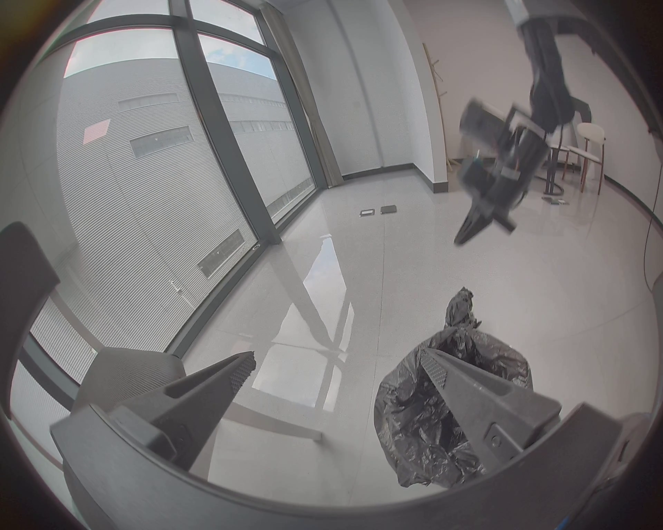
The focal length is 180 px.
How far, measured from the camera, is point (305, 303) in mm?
776

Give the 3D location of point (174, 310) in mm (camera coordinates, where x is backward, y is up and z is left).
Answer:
(-719, -233, 807)

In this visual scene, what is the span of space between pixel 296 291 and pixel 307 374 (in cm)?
42.3

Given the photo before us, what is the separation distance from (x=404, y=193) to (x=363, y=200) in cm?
39.3

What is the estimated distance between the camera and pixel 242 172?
1050 mm

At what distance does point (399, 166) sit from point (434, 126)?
52.75 inches

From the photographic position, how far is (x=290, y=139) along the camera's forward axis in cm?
188.8

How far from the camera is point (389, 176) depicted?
7.230 feet

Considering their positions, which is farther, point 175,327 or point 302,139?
point 302,139

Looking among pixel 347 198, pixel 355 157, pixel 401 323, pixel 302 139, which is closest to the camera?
pixel 401 323

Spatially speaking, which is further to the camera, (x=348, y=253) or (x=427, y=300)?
(x=348, y=253)

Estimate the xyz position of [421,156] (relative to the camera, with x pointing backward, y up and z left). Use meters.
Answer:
(-1.600, 1.157, -0.959)

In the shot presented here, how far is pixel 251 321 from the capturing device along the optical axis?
771mm

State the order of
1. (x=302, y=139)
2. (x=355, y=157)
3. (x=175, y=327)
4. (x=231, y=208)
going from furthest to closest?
(x=355, y=157)
(x=302, y=139)
(x=231, y=208)
(x=175, y=327)

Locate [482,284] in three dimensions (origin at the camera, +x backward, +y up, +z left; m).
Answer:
(-0.566, -0.074, -0.589)

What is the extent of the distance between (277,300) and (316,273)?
0.242m

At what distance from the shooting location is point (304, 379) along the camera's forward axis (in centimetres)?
50.0

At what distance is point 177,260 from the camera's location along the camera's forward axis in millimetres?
769

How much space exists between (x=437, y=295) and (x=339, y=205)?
4.415ft

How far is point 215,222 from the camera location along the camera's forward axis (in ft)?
3.321

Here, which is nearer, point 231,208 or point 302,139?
point 231,208

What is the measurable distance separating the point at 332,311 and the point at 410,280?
344 mm

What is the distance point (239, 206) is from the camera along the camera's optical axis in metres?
1.205
